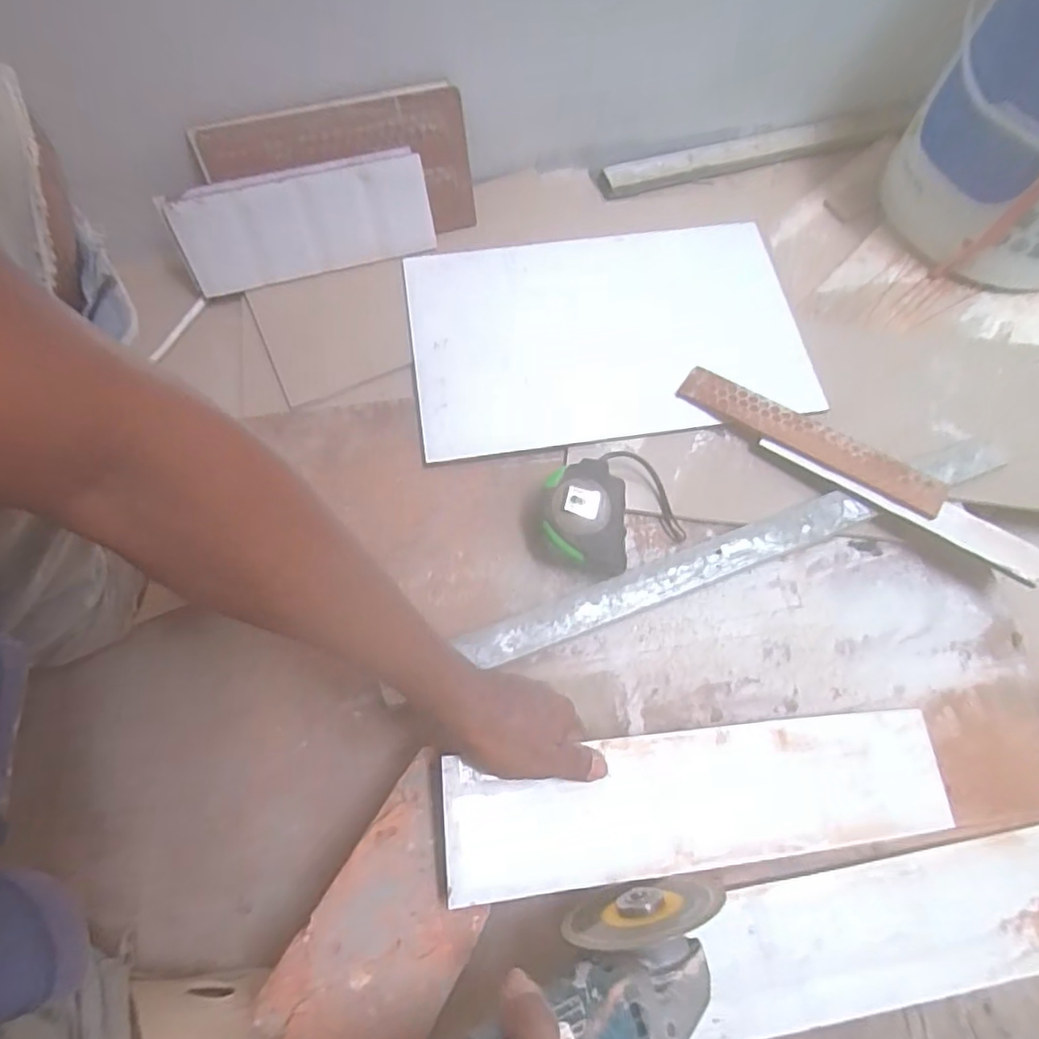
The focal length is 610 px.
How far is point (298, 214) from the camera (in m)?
0.619
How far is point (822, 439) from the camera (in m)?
0.558
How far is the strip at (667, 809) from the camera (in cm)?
43.9
